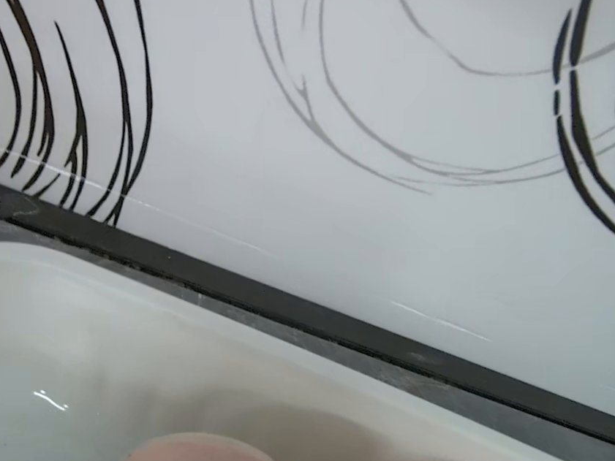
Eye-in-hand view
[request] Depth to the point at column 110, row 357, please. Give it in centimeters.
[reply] 17.5 cm.
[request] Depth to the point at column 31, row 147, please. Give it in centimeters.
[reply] 27.0 cm.
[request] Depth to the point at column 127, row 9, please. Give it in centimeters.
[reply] 23.3 cm.
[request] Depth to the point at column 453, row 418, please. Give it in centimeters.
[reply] 19.6 cm.
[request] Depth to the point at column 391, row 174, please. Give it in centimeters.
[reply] 28.6 cm.
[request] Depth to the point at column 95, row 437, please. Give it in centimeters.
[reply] 18.4 cm.
